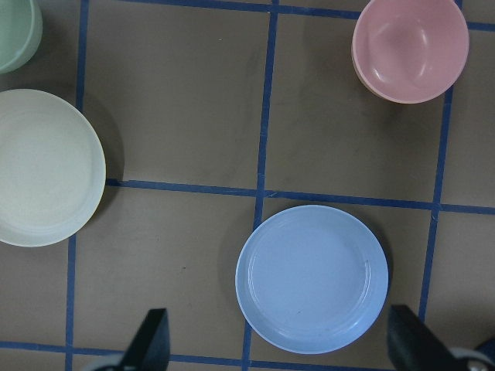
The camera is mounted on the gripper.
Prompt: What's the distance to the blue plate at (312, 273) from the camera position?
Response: Depth: 49.4 centimeters.

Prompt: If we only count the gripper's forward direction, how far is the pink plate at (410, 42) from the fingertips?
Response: Approximately 32.7 centimeters.

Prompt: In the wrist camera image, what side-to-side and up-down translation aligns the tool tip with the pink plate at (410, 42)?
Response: Shift it 19.4 centimeters to the right and 20.7 centimeters up.

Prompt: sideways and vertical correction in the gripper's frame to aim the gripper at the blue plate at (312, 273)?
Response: Aligning the claw with the blue plate at (312, 273) in the gripper's own frame takes 7.3 centimeters to the right and 10.0 centimeters down.

